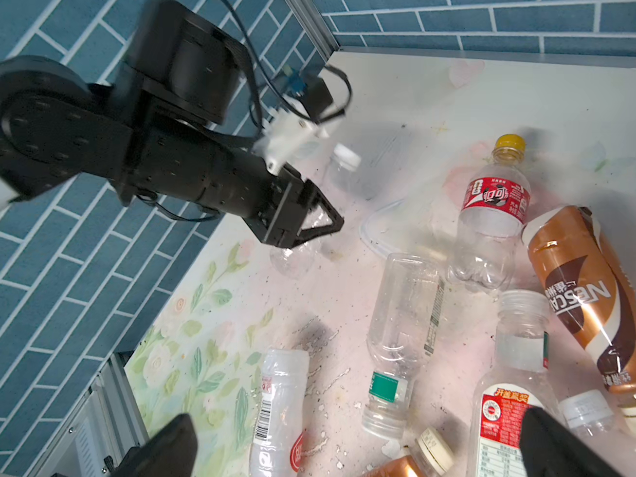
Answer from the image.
- lateral delta fingertips to the red label located at (493, 192)
Round it.
- right 0.14 m
- Along the line the hand is pointing, how far ahead of the fingertips does the yellow cap located at (513, 141) lie? Round it.
- 0.29 m
- How far must the jaws travel forward to reach the level of the red label located at (493, 192)? Round it.
- 0.24 m
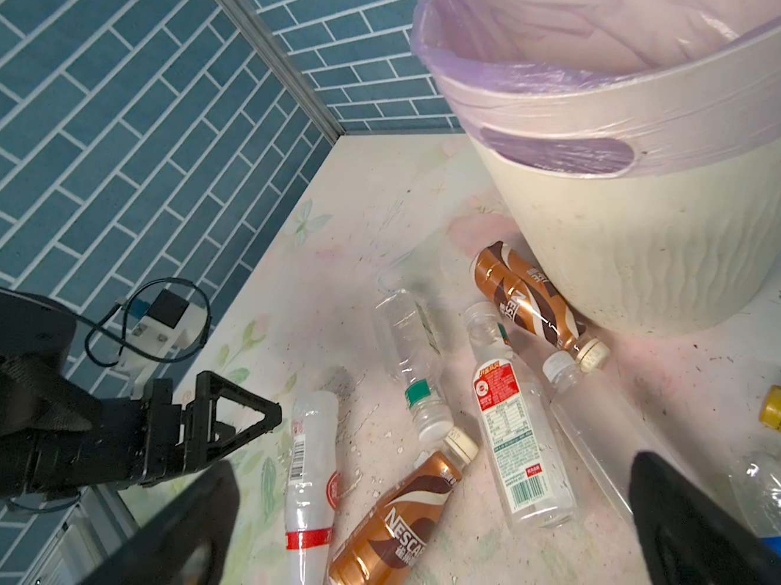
- lateral delta fingertips to the brown bottle located at (381, 549)
Round it.
- left 0.04 m
- Along the line the hand is pointing, how far ahead of the fingertips does the red label located at (495, 385) lie? Round it.
- 0.22 m
- How far must the jaws travel forward to reach the level of the brown bottle located at (381, 549)? Round it.
- 0.14 m
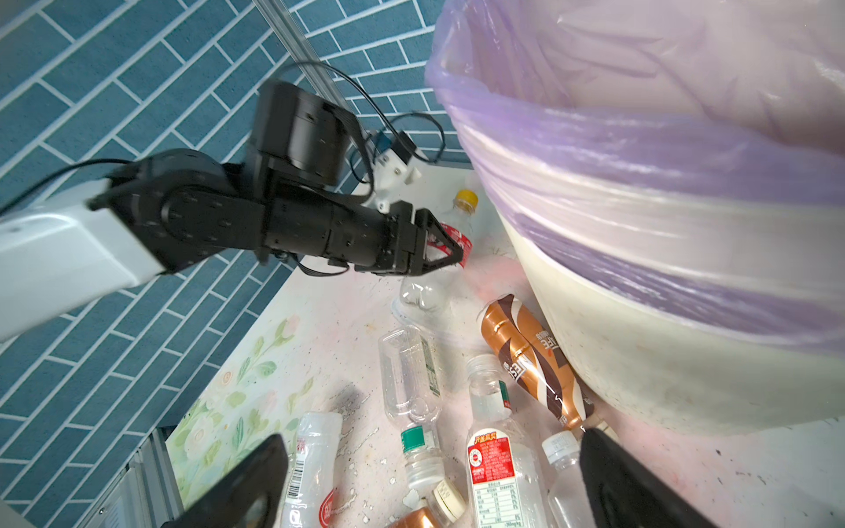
- lateral delta fingertips to the red label located at (491, 463)
Round it.
- right 0.06 m
- Along the line the hand is pointing, how far ahead of the fingertips does the red label located at (491, 463) lie? Round it.
- 0.11 m
